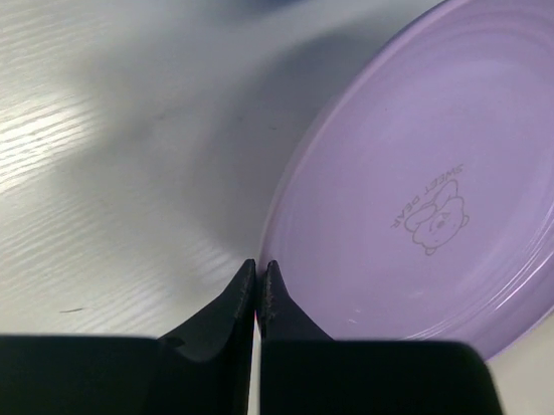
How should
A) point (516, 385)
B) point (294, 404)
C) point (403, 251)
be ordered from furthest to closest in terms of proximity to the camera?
point (516, 385), point (403, 251), point (294, 404)

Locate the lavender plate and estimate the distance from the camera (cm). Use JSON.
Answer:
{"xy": [437, 179], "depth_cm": 16.4}

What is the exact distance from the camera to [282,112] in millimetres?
255

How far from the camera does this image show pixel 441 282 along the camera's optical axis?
7.91 inches

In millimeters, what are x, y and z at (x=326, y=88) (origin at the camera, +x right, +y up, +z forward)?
(32, 78, 263)

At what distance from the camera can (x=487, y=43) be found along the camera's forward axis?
0.135 metres

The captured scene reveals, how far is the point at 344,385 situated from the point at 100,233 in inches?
8.91

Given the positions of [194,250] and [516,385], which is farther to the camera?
[516,385]

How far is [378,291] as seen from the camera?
18.6 cm

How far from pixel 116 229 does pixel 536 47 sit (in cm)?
22.0

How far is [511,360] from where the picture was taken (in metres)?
0.406

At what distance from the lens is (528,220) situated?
0.652ft

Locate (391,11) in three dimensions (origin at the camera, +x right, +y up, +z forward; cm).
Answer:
(7.7, 13.1, 26.9)

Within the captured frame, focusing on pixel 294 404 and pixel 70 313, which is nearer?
pixel 294 404

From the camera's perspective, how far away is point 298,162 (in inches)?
5.19

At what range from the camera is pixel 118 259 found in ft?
0.776

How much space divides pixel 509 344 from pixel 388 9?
22.2 centimetres

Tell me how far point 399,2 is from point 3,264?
0.962 feet
